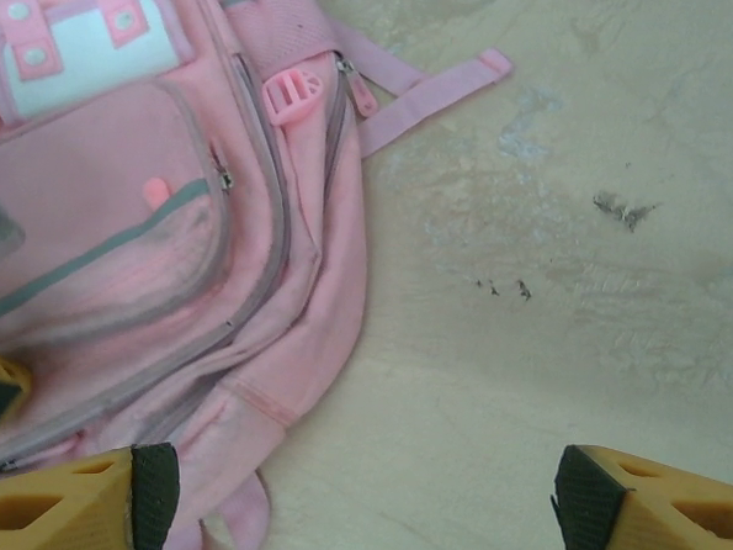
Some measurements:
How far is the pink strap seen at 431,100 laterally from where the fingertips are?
45 mm to the right.
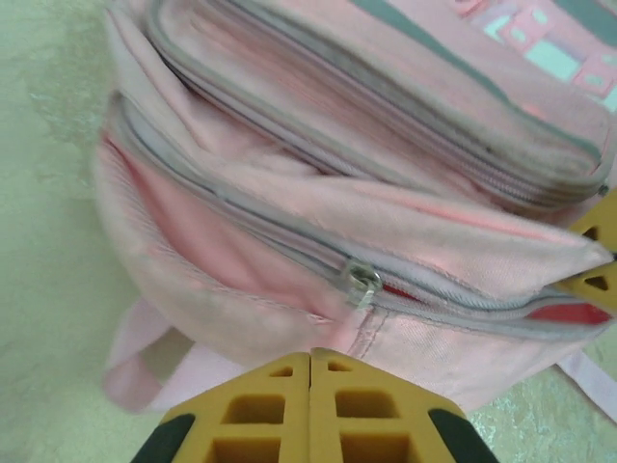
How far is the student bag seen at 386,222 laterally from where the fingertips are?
24 mm to the right.
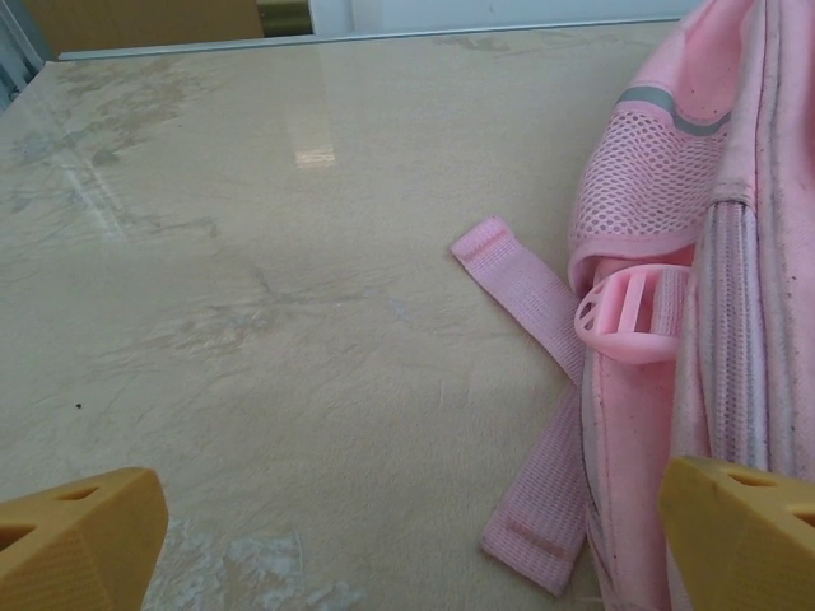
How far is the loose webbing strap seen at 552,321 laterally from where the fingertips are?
58 mm to the right.
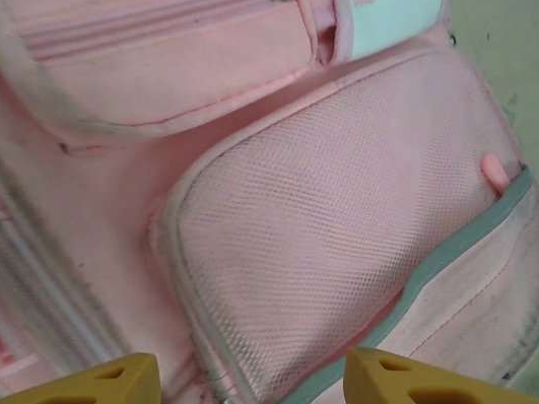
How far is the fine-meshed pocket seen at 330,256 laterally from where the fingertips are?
33 mm to the right.
